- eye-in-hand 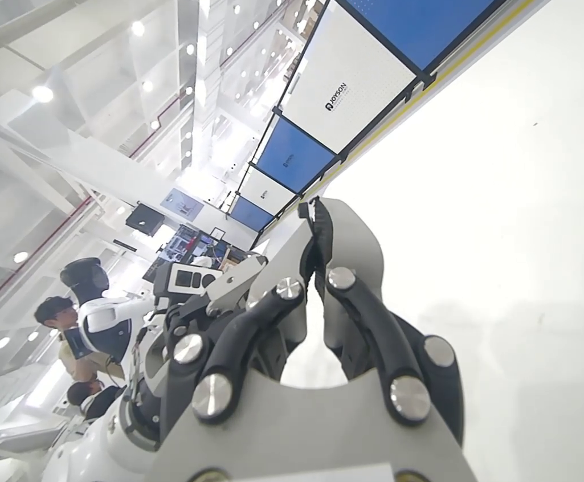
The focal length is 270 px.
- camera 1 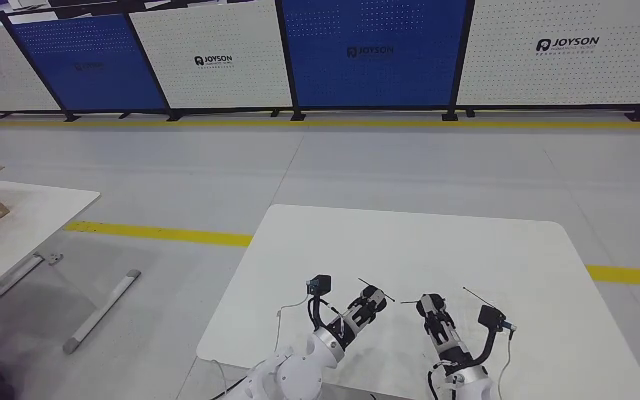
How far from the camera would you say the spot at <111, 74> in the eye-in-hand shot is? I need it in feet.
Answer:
Around 17.8 feet
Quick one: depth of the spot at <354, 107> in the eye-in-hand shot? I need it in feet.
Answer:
Around 8.3 feet
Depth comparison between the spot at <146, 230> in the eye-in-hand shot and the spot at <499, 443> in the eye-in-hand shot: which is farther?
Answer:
The spot at <146, 230> in the eye-in-hand shot
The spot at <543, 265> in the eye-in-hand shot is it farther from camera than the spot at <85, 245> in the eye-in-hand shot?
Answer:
Nope
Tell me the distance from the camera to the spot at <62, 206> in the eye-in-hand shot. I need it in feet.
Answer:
Around 19.6 feet
